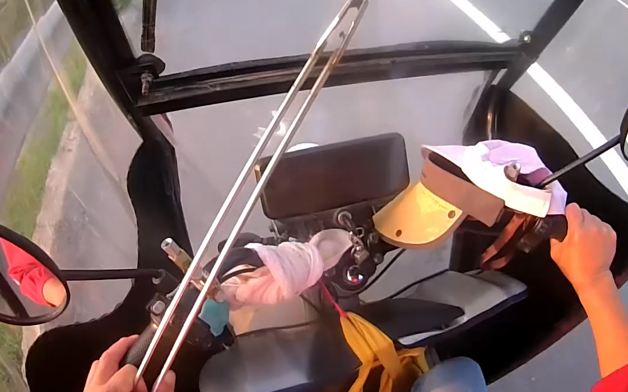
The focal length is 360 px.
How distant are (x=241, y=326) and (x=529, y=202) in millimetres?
937

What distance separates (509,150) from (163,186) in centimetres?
57.6

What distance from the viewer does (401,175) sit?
21.03 inches

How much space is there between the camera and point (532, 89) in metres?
2.102

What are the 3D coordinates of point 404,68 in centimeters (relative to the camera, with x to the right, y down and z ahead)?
(13.8, -19.1, 50.3)

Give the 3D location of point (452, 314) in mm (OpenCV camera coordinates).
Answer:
(204, 185, 490)

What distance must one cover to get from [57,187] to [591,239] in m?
2.232

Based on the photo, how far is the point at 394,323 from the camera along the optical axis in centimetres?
51.3

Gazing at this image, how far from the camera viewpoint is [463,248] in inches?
37.13

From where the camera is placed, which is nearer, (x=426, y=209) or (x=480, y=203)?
(x=480, y=203)

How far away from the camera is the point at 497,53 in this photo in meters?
0.516

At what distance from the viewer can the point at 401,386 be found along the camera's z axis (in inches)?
27.05

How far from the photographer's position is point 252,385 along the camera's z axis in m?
0.444

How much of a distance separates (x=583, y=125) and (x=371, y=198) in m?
2.388

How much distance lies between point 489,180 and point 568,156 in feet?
0.998

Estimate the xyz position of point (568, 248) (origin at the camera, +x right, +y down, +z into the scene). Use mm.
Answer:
(338, 84, 388)

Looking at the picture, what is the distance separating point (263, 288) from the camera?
44.3cm

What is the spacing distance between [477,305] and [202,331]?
392mm

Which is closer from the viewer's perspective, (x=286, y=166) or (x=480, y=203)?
(x=480, y=203)

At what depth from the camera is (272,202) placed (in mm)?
521
